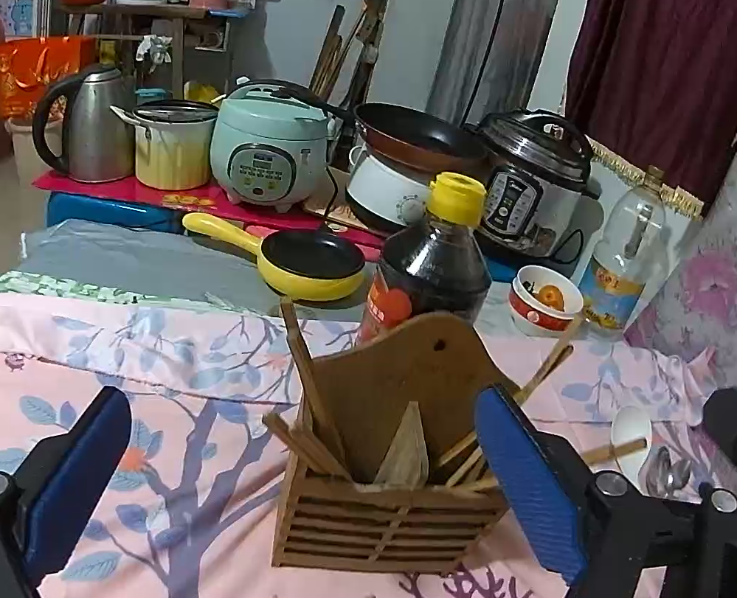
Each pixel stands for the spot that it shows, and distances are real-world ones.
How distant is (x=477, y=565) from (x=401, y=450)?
15.5 cm

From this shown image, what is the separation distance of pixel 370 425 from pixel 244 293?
0.35 metres

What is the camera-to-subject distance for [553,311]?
0.62 meters

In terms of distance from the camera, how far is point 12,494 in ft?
0.19

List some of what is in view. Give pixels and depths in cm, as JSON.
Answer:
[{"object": "slatted wooden utensil holder", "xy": [377, 517], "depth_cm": 26.0}, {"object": "yellow pan", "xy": [310, 266], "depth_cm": 60.8}]

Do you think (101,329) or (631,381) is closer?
(101,329)

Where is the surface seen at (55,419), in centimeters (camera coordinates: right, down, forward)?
(-27.1, 11.4, 32.3)

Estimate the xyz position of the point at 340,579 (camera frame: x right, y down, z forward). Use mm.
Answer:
(-14, 210, 293)

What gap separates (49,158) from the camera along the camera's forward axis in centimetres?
69.1

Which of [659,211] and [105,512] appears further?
[659,211]

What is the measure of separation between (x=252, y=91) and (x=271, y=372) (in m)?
0.53

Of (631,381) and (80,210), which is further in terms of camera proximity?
(80,210)

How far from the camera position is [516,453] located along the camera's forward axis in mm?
99

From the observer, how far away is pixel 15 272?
19.13 inches

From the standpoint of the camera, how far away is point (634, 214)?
64.9cm

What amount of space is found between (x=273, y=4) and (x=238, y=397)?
208.4 centimetres

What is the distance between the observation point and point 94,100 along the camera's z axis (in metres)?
0.66

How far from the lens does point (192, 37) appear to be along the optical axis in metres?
1.59
